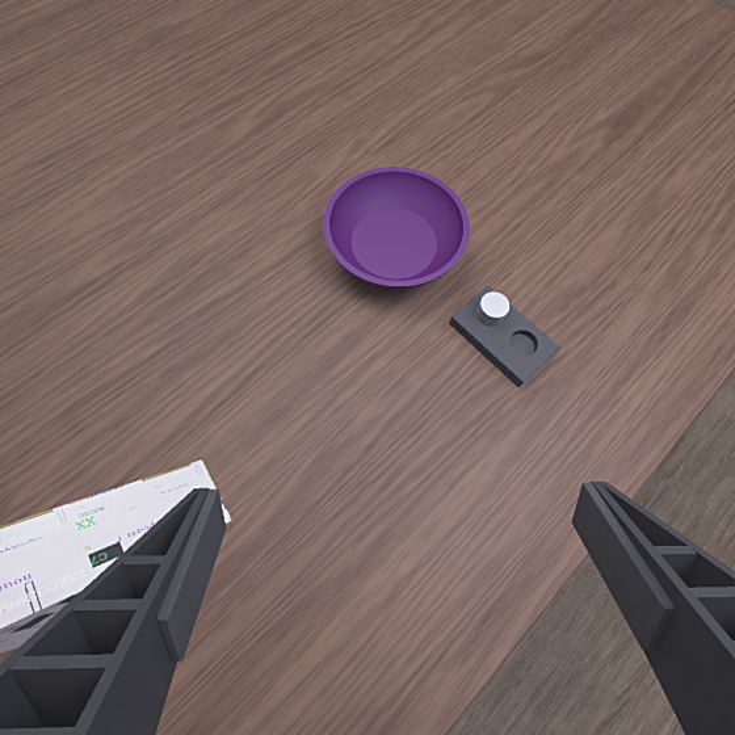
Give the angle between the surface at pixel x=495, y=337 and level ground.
0 degrees.

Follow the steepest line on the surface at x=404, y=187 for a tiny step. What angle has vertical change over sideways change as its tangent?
55 degrees.

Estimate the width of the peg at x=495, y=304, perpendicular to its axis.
2 centimeters.

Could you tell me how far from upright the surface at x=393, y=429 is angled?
90 degrees.

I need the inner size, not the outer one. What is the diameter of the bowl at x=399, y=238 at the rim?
10 centimeters.

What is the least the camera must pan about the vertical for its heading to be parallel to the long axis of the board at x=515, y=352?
46 degrees.

